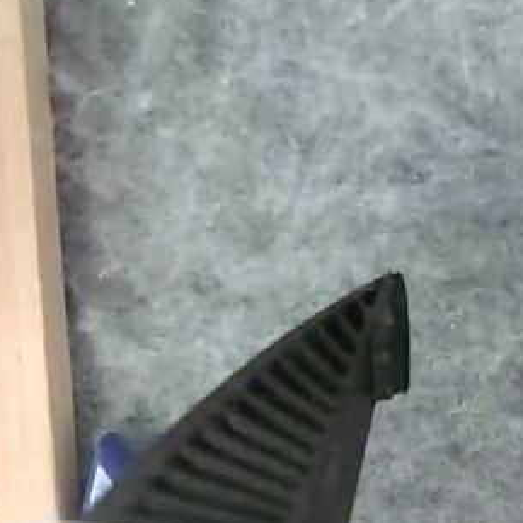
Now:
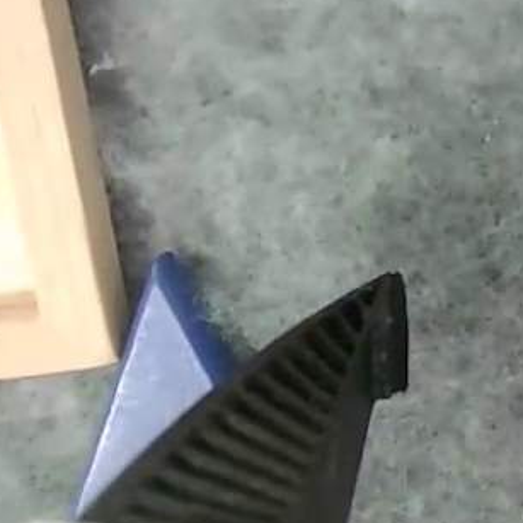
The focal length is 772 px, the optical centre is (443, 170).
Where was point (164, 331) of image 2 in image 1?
hidden
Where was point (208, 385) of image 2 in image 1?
out of view
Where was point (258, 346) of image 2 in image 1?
hidden
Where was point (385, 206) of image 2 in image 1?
hidden
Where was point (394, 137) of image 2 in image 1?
hidden
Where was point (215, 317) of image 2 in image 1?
hidden
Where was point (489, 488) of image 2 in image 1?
out of view
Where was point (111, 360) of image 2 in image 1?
out of view
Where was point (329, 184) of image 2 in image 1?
hidden
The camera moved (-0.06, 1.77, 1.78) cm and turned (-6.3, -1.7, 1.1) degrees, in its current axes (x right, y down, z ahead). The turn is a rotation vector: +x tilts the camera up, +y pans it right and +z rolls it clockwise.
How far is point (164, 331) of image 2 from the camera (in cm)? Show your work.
In image 1: hidden, so can't triangulate
Depth by eye ≈ 12.8 cm
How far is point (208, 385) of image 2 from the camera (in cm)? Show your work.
In image 1: out of view, so can't triangulate
Depth by eye ≈ 13.0 cm
